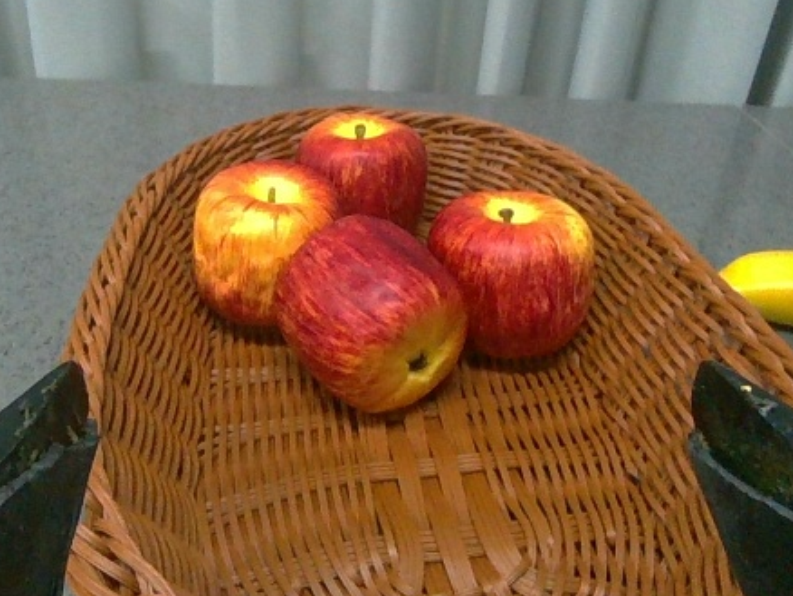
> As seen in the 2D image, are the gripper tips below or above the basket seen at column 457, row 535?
above
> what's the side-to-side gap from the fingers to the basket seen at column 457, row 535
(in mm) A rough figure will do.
right: 39
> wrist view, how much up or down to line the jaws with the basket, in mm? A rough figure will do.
down: 141
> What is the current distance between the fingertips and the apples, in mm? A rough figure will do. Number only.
153
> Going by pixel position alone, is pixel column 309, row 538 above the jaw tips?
no
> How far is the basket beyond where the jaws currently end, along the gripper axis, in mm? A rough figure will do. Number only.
78
